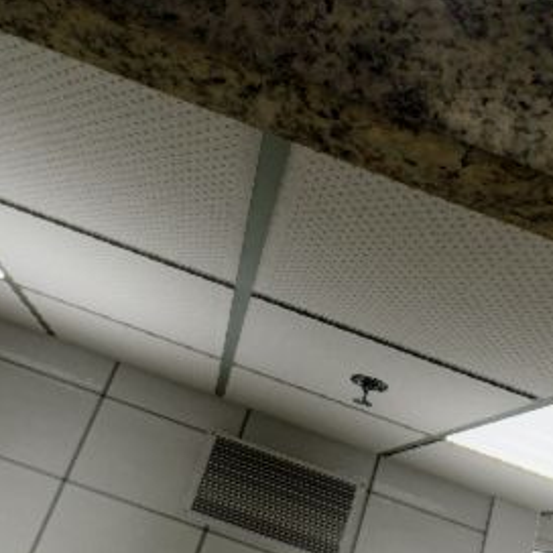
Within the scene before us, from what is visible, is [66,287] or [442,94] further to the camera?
[66,287]

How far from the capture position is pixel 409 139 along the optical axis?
0.89 meters

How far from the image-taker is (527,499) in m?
3.51

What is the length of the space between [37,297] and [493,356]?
2.09m

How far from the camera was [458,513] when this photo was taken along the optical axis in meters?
3.77

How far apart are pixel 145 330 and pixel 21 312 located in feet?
2.95

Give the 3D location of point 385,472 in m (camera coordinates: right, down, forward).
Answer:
(0.65, 1.16, 3.80)

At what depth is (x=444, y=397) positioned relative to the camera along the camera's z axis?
228cm

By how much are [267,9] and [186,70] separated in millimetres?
142

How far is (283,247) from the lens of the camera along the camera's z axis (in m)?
1.58

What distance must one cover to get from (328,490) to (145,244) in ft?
7.67

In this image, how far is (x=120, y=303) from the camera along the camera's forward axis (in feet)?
8.55

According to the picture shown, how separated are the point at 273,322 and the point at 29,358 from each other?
85.8 inches

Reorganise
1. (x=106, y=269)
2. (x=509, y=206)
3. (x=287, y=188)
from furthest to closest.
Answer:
(x=106, y=269), (x=287, y=188), (x=509, y=206)

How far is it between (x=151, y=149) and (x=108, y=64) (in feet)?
1.26

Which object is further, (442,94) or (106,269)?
(106,269)

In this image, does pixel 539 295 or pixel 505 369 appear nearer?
pixel 539 295

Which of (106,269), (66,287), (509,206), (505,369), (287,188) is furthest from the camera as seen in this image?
(66,287)

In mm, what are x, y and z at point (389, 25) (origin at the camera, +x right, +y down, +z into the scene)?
(160, -352, 909)

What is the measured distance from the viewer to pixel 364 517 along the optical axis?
3.70 m

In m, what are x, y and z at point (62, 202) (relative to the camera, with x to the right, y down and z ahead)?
(-0.58, -0.20, 1.82)

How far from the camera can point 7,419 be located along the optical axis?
3.67 metres

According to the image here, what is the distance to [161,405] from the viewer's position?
12.4 ft
